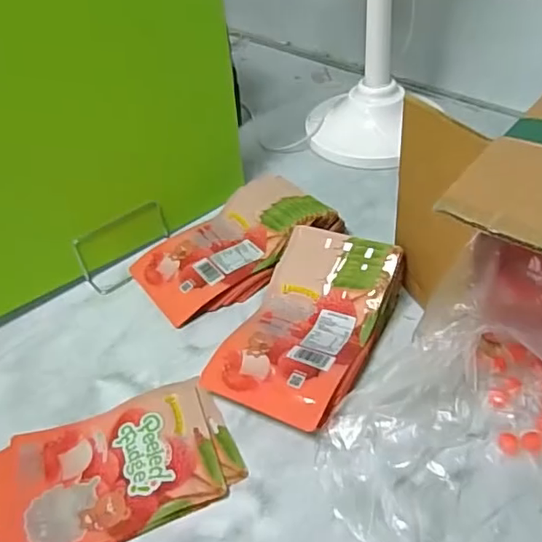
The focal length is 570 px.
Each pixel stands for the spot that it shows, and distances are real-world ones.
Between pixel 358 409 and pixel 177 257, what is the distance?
365 millimetres

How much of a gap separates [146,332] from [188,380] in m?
0.109

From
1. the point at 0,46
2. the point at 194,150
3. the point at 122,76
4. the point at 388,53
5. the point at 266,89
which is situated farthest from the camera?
the point at 266,89

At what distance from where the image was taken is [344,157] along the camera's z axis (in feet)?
3.614

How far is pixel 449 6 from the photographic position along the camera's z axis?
3.650 feet

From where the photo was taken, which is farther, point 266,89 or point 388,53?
point 266,89

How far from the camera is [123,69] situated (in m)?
0.821

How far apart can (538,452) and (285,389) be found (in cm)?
27.5

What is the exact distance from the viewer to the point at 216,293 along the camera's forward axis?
0.803 meters

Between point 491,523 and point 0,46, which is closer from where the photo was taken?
point 491,523

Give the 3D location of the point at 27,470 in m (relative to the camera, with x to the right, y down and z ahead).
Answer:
(-0.269, 0.221, 0.628)

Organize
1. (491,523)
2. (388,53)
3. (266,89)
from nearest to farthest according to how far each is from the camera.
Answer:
(491,523) → (388,53) → (266,89)

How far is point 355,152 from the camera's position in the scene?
109.3 cm

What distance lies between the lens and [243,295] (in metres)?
0.816

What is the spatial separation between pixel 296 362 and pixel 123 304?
0.296 m

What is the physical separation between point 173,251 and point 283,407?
0.334 meters

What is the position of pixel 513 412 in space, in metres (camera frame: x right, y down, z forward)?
(0.269, 0.157, 0.631)

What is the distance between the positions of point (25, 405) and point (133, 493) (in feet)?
0.684

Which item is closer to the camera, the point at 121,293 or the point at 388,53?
the point at 121,293

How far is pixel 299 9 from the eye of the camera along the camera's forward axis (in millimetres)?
1409

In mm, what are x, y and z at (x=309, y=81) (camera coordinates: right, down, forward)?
(92, -448, 1349)

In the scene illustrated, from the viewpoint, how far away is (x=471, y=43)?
1120 millimetres

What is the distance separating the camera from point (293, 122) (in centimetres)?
124.7
